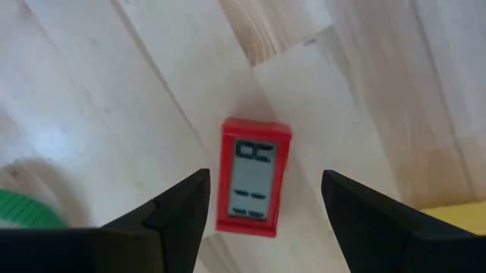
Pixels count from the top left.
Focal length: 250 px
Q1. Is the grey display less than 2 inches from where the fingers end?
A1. Yes

